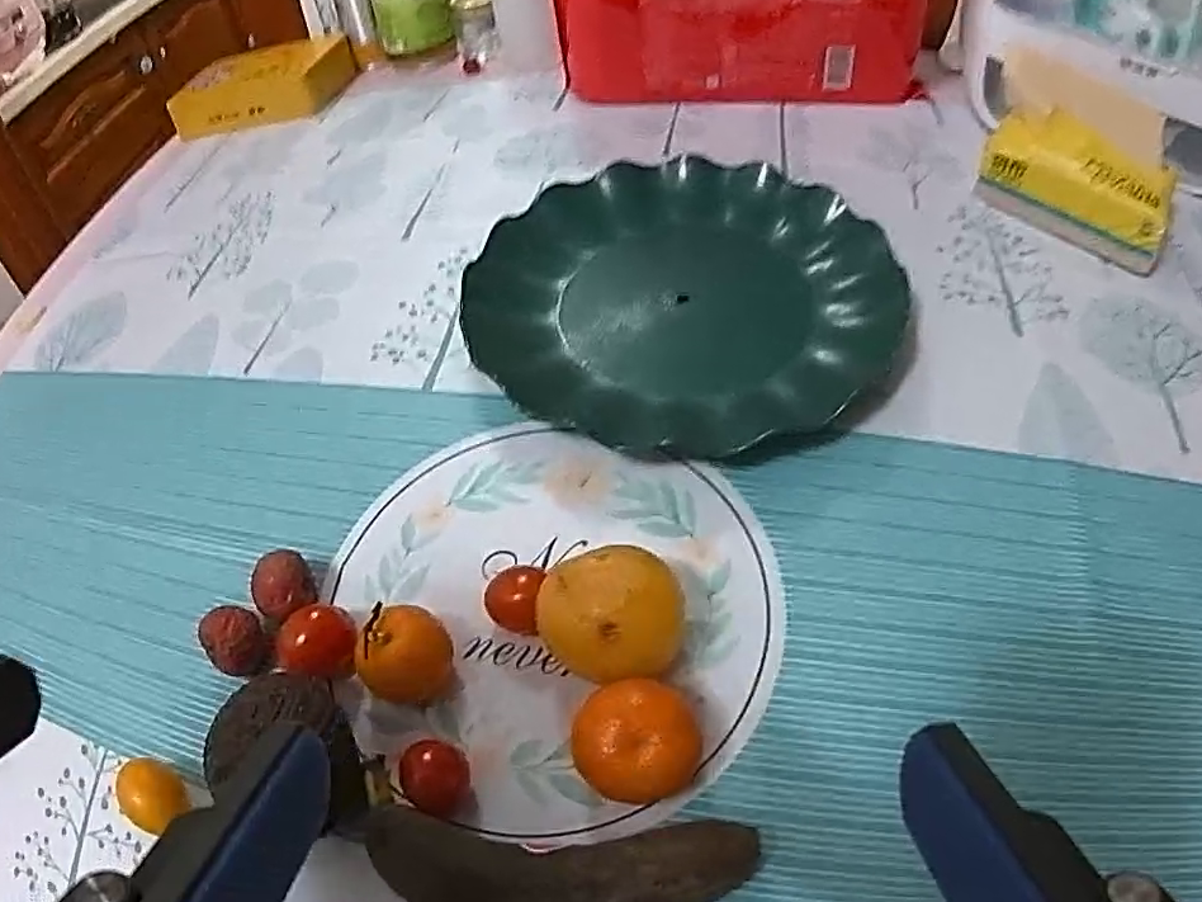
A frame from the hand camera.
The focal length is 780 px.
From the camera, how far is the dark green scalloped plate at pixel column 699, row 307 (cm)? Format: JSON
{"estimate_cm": 40.4}
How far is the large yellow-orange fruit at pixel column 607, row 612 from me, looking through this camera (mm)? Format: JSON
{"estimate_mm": 268}
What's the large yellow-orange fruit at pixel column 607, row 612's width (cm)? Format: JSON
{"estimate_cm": 5.3}
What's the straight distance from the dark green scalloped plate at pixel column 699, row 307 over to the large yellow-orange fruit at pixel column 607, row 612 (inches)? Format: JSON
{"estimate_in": 8.1}
